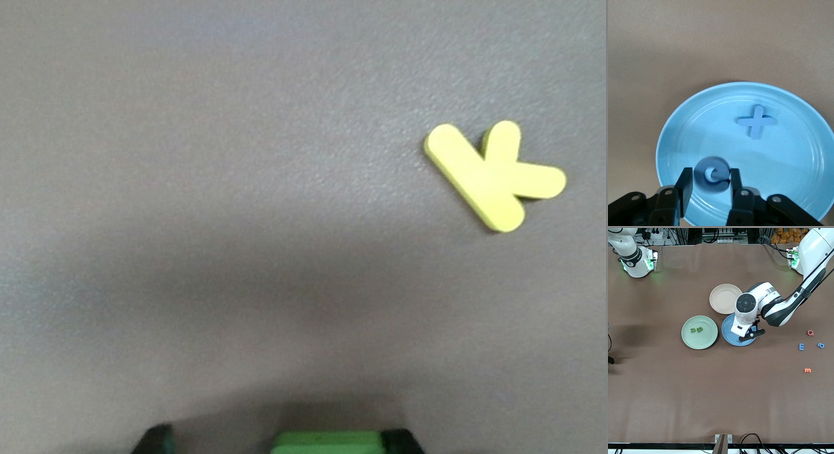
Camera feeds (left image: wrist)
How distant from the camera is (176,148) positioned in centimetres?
14.4

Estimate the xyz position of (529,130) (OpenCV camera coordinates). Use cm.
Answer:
(6.0, -2.6, 13.7)

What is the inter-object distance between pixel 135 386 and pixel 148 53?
0.307 feet

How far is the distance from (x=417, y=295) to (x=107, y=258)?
88 millimetres

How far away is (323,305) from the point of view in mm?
142

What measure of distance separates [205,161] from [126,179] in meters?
0.023

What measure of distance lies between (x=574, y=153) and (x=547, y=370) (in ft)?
0.196

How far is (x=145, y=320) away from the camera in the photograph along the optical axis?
0.146 m

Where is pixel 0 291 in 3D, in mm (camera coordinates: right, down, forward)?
(-87, 19, 149)

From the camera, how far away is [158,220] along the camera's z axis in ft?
0.476

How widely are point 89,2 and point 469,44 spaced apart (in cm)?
10.3

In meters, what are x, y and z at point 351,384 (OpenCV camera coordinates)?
(0.014, 0.044, 0.142)

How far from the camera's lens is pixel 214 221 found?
144 mm

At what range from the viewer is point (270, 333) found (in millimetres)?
144

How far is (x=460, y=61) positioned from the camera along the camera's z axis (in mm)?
138

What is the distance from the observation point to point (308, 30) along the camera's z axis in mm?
141

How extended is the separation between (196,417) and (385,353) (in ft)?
0.188

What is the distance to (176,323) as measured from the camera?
0.145 metres
